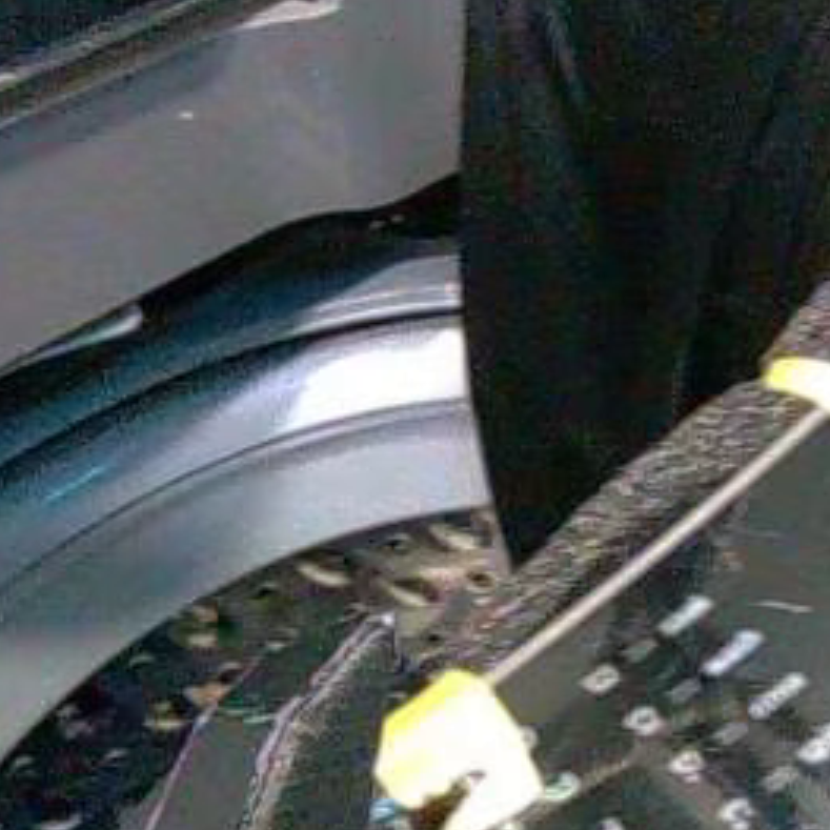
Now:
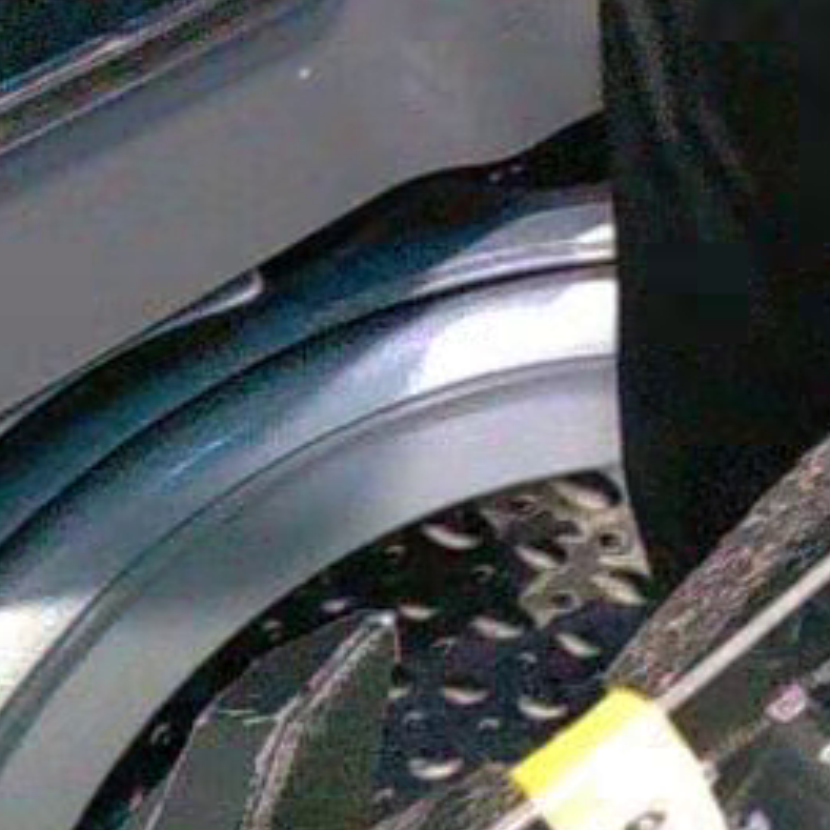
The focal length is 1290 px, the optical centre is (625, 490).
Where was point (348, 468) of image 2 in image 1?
[225, 501]
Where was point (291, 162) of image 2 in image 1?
[174, 199]
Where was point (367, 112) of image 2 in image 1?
[250, 154]
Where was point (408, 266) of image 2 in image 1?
[288, 306]
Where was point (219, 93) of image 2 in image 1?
[104, 129]
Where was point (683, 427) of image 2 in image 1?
[549, 467]
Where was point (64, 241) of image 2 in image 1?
out of view
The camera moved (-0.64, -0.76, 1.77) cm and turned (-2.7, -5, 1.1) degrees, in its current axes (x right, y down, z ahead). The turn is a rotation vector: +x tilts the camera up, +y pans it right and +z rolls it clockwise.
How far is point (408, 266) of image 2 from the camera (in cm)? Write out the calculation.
Match in image 1: (288, 306)
Lens distortion: small
Corrected for the turn = (288, 306) rotated by (2.7, 5, -1.1) degrees = (400, 253)
Disparity in y = 253 − 266 = -13 px
Pixels from centre = 253 − 490 = -237 px
Depth = (focal length × move down − pixels from centre × move ahead) / disparity = (1290 × (-0.76) − (-237) × 1.77) / (-13) = (-980.4 − (-419.49)) / (-13) = -560.91 / (-13) = 43.1 cm
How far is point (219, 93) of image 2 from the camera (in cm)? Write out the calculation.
Match in image 1: (104, 129)
Lens distortion: small
Corrected for the turn = (104, 129) rotated by (2.7, 5, -1.1) degrees = (217, 84)
Disparity in y = 84 − 93 = -9 px, too small to triangulate
Estimated depth ≈ 35.4 cm
